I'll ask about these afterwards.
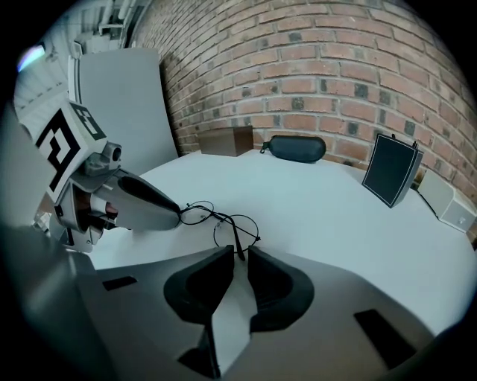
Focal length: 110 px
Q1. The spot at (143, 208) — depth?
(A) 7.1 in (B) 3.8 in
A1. B

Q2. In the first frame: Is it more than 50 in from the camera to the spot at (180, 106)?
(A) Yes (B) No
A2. B

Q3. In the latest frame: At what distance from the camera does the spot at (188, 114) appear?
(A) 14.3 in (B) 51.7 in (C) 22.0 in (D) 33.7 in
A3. C

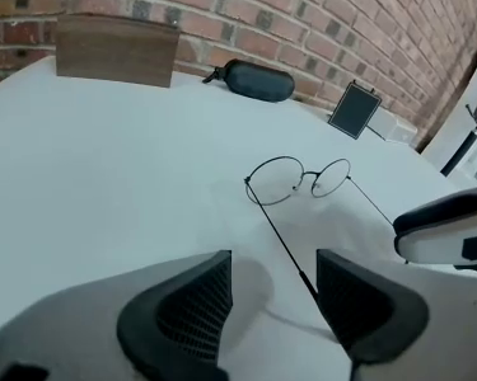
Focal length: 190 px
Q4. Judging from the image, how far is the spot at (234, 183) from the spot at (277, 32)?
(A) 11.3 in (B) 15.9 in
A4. B

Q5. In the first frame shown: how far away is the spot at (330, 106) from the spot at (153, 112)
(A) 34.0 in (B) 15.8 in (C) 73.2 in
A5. A

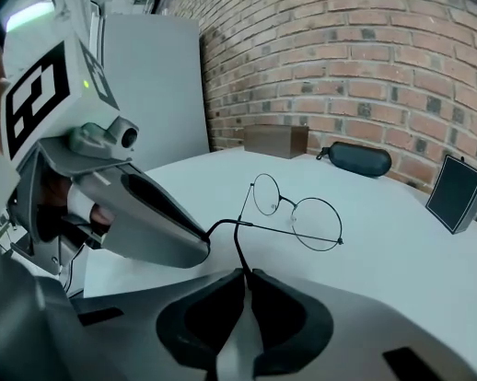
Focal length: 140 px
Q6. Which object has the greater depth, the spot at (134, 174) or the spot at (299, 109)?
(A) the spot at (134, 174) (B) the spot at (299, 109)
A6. B

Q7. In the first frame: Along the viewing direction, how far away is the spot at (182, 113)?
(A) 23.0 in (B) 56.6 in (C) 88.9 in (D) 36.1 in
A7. A

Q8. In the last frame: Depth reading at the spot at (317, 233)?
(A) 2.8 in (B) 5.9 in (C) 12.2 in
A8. B

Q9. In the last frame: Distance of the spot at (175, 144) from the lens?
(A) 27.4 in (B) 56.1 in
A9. A

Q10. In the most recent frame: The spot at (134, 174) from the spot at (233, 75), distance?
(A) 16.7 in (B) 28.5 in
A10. B

